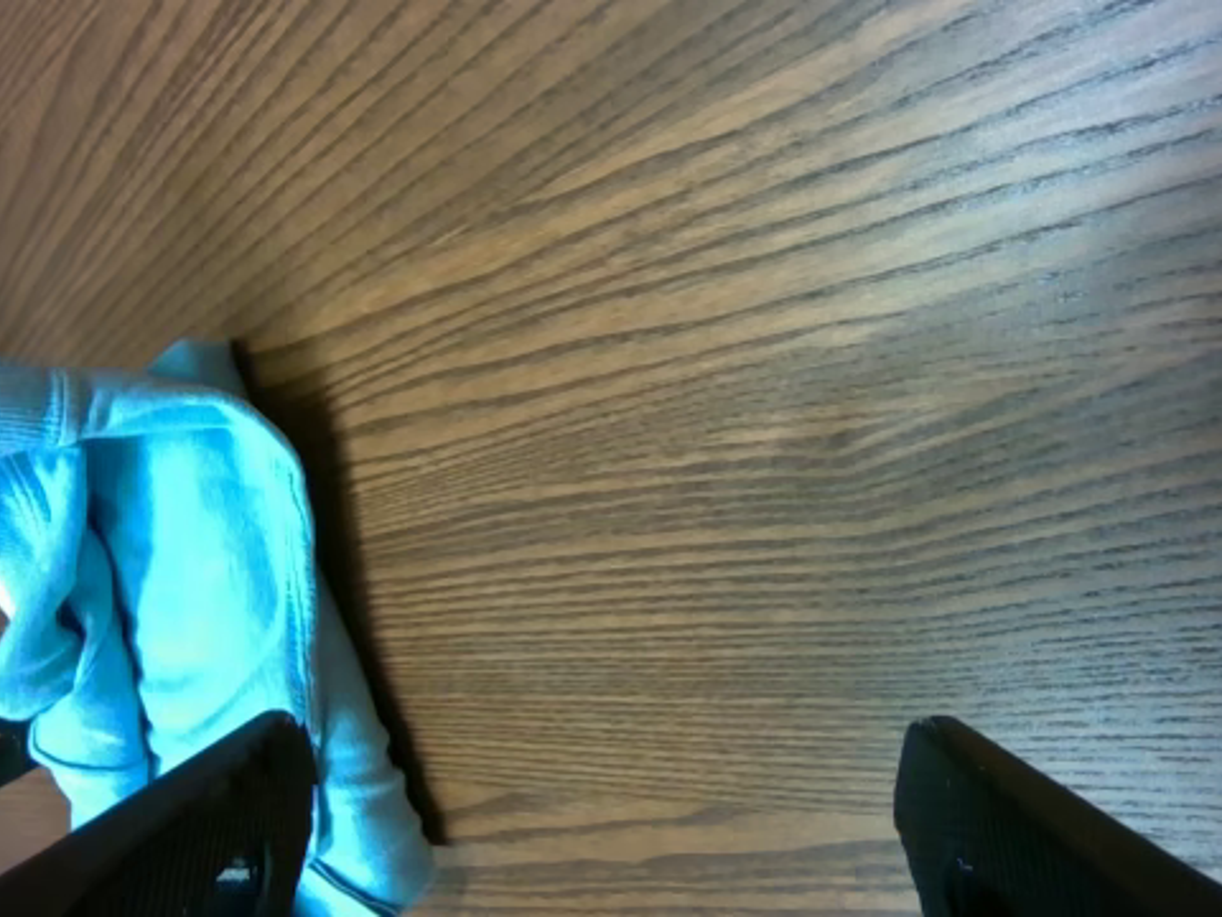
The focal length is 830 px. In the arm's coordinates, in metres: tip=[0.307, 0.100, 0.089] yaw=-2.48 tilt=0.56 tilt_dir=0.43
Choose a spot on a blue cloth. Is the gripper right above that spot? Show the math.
Blue cloth: at (128, 482)
Spot straight below the gripper: (849, 497)
Offset right in the image ≈ -0.215 m
Offset up in the image ≈ -0.025 m
Image right, in the arm's axes = (cos(yaw), sin(yaw)) = (cos(-2.48), sin(-2.48)) = (-0.789, -0.614)
Image up, in the arm's axes = (-sin(yaw), cos(yaw)) = (0.614, -0.789)
Move = offset right * image right + offset up * image up = -0.215 * (-0.789, -0.614) + (-0.025) * (0.614, -0.789) = (0.154, 0.152) m
New position = tip + move = (0.307, 0.100) + (0.154, 0.152) = (0.461, 0.252) m
Length of the move = sqrt(0.154^2 + 0.152^2) = 0.216 m
Lined up (within 0.02 m)? 0.216 >= 0.02, so no
